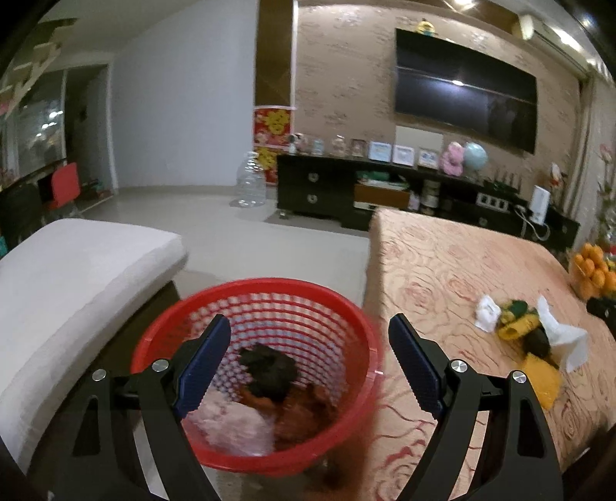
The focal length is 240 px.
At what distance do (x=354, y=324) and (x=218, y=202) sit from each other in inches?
77.57

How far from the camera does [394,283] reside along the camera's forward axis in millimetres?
365

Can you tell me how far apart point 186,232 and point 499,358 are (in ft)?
5.41

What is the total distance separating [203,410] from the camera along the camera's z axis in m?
0.19

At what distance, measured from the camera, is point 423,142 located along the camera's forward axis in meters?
1.47

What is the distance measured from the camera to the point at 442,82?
3.656ft

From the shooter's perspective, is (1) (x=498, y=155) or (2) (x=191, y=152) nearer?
(1) (x=498, y=155)

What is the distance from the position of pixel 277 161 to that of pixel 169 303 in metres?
1.19

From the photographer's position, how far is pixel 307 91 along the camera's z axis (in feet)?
5.00

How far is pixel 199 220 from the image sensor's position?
1600 millimetres

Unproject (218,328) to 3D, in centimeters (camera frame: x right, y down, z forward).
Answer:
(-4.0, 3.2, 9.8)

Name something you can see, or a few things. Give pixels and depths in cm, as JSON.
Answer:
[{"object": "red basket", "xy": [262, 339], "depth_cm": 28.5}]

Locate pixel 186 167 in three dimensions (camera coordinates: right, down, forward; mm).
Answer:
(-1264, -931, 2126)

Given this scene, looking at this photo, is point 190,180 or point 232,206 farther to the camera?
point 190,180

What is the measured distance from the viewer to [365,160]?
1319mm

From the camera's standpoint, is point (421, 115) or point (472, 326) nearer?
point (472, 326)

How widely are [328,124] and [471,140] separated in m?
1.13

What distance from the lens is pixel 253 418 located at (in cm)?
19.0
